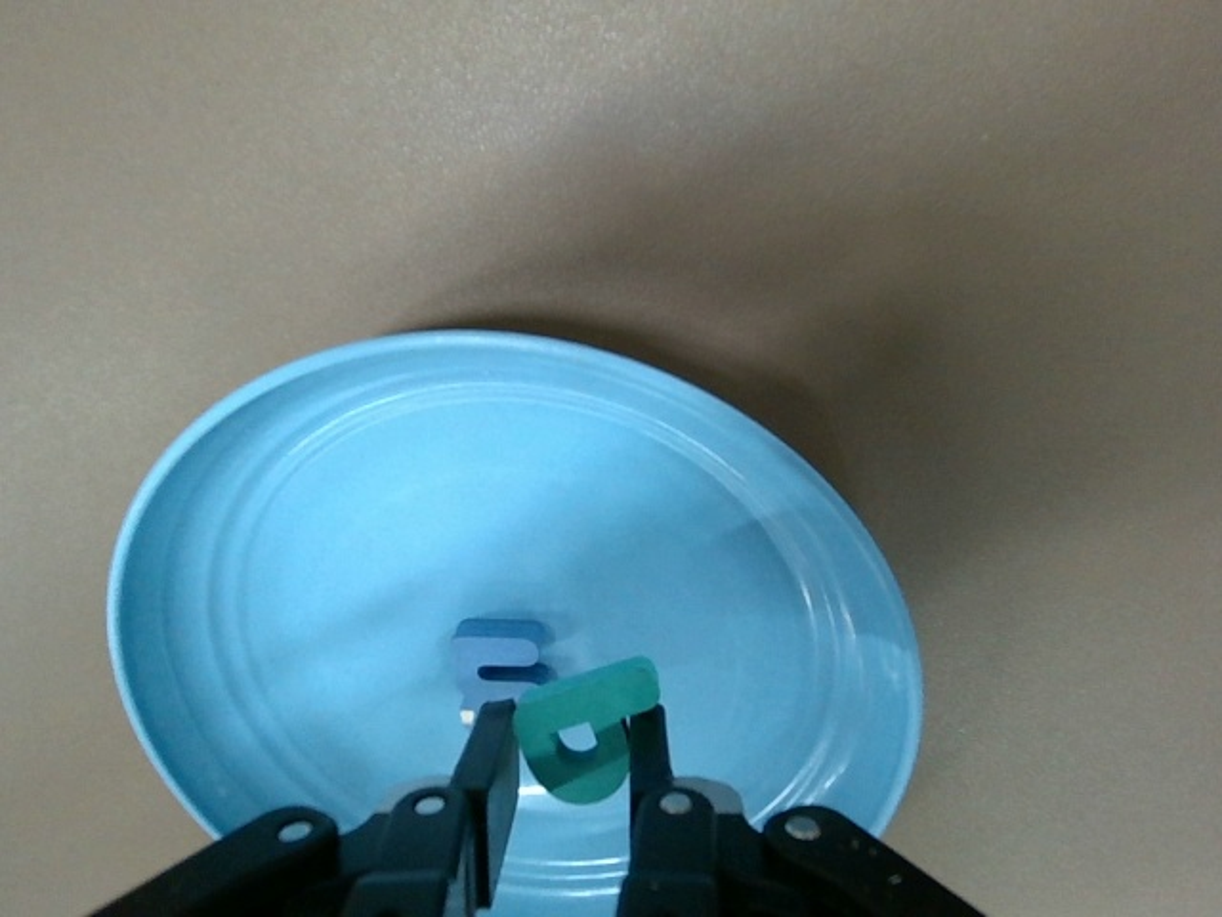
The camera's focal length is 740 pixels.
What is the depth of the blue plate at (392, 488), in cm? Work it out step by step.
Physical span ≈ 17.6 cm
Edges: (111, 584), (892, 581)
Span in pixels = √((892 − 111)² + (584 − 581)²) = 781 px
Depth = focal length × physical span ÷ span in pixels = 740 × 17.6 ÷ 781 = 16.7 cm
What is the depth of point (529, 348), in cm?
13.9
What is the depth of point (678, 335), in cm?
16.2
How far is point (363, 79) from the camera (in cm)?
14.7
